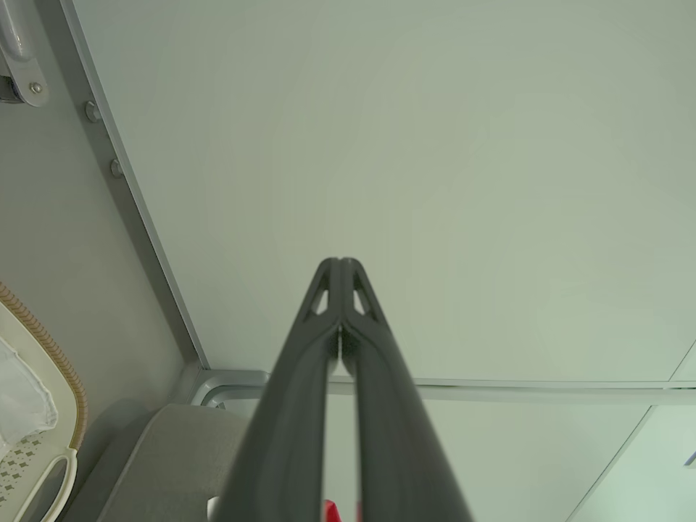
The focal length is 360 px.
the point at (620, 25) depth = 43.5 cm
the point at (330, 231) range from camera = 67.4 cm
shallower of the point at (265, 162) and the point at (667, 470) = the point at (265, 162)
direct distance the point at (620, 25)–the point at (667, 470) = 122.5 cm
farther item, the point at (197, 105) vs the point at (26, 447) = the point at (197, 105)
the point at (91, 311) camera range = 63.2 cm
